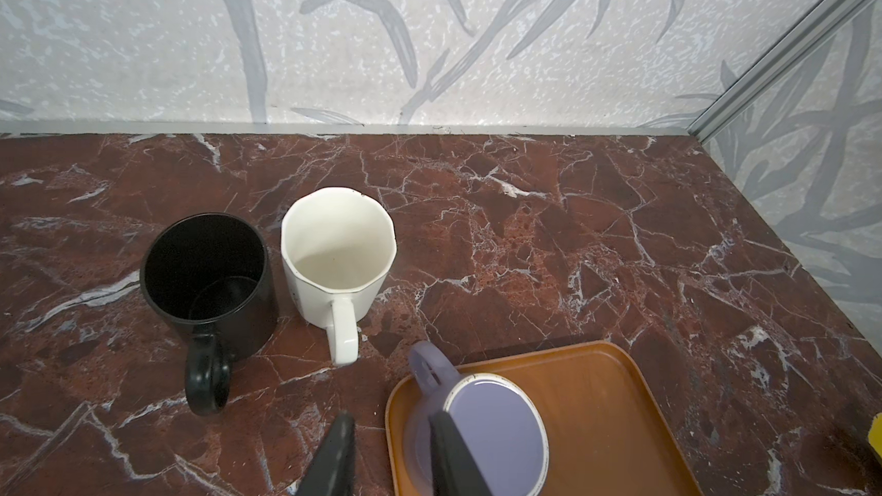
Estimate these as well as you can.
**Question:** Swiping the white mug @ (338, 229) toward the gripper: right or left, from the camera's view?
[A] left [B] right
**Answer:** [B]

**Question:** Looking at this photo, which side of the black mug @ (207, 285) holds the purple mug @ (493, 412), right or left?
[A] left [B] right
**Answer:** [B]

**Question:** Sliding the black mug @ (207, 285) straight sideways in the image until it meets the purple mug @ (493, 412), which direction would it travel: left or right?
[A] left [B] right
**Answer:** [B]

